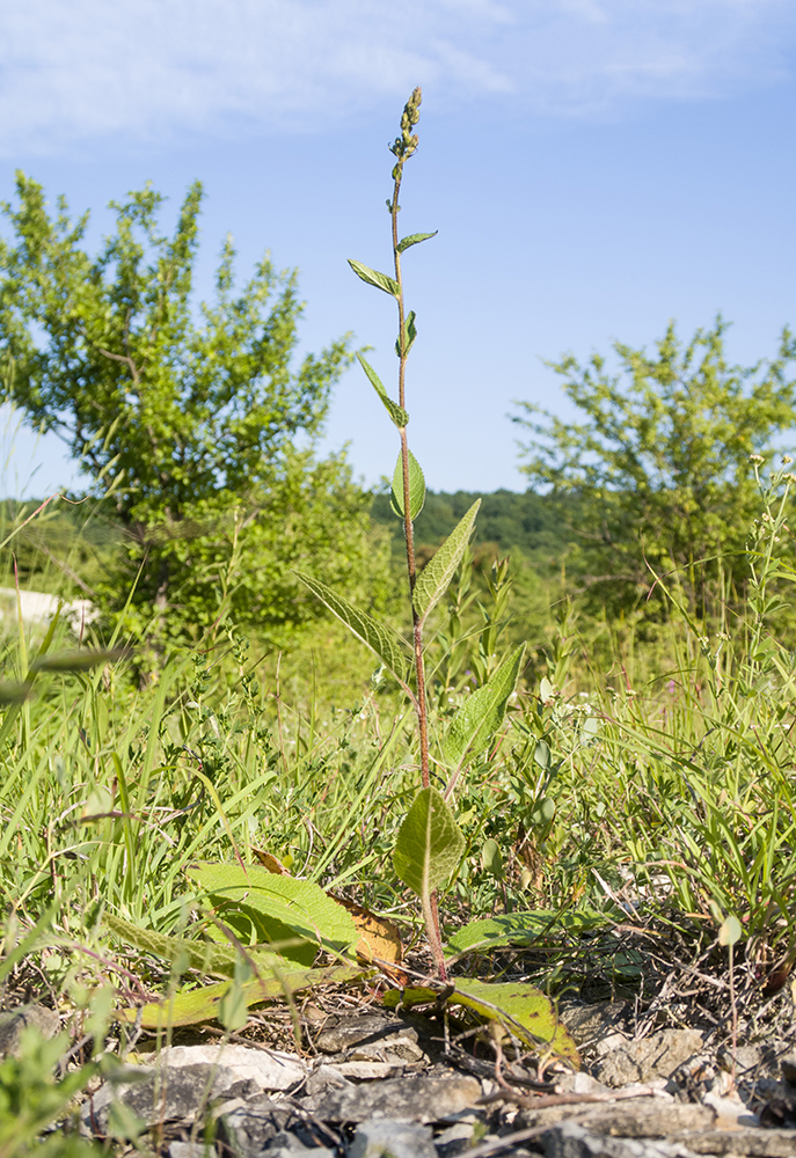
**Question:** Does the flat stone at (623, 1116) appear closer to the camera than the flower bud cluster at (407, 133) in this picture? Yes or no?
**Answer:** Yes.

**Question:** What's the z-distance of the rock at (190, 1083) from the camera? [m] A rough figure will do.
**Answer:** 0.58

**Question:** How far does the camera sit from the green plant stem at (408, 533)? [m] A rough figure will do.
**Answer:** 0.62

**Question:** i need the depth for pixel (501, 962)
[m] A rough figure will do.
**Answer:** 0.73

